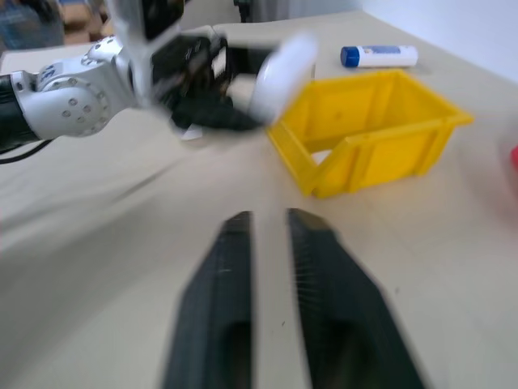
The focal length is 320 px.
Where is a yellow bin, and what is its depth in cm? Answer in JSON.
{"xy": [385, 143], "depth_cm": 28.4}
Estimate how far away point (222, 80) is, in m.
0.275
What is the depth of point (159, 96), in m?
0.239
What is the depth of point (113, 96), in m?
0.259
